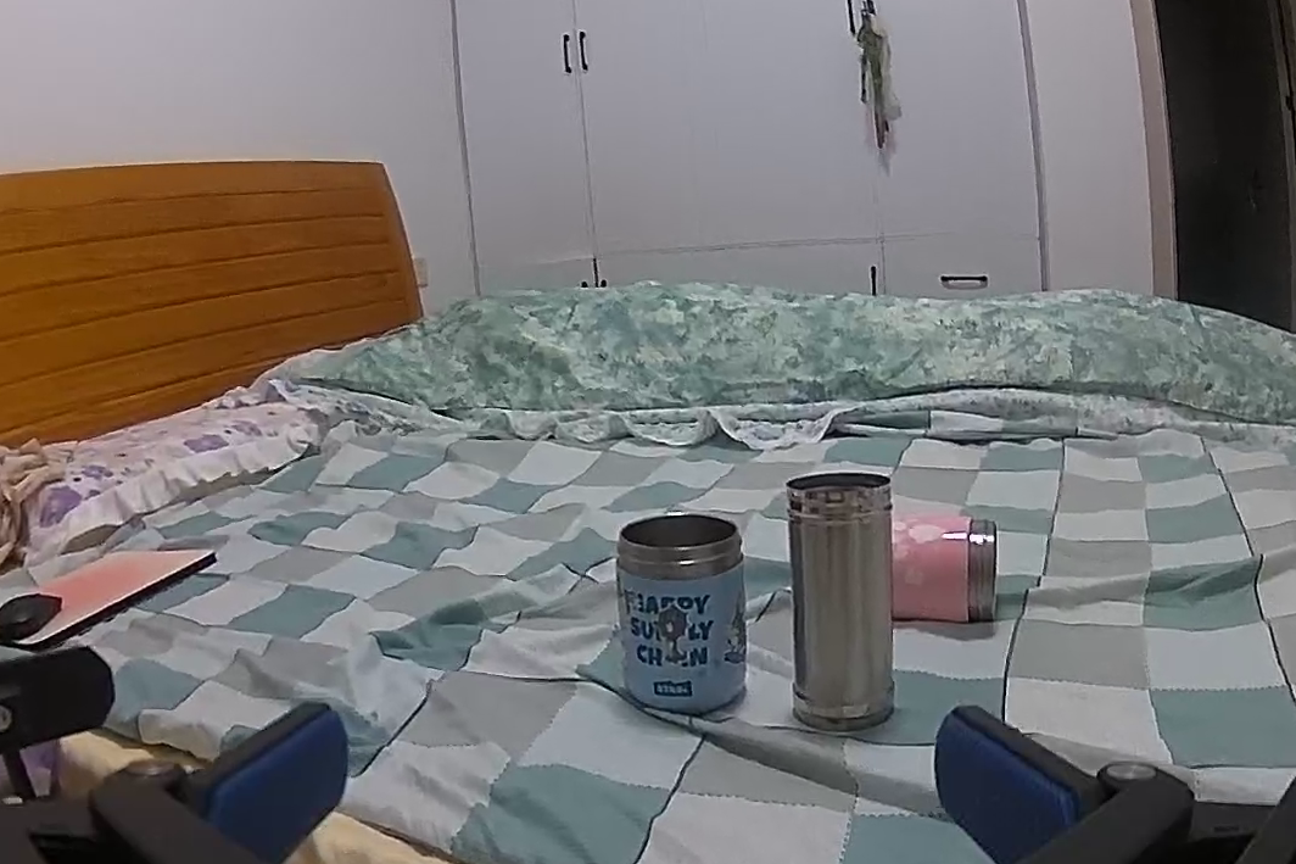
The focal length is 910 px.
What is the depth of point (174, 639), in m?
0.715
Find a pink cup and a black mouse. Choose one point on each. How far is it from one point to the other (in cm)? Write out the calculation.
Pink cup: pixel (943, 563), depth ~ 62.1 cm
Black mouse: pixel (23, 617), depth ~ 72.5 cm
Difference in the image plane ~ 81.0 cm
Depth difference = 72.5 - 62.1 = 10.4 cm
Distance = sqrt(difference in the image plane**2 + depth difference**2) = sqrt(81.0**2 + 10.4**2) = 81.7 cm
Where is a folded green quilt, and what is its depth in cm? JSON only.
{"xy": [886, 351], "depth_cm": 123.8}
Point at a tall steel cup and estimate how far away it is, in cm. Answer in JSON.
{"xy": [839, 603], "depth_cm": 51.5}
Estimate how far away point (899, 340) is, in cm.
124.0
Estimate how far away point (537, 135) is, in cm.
256.3
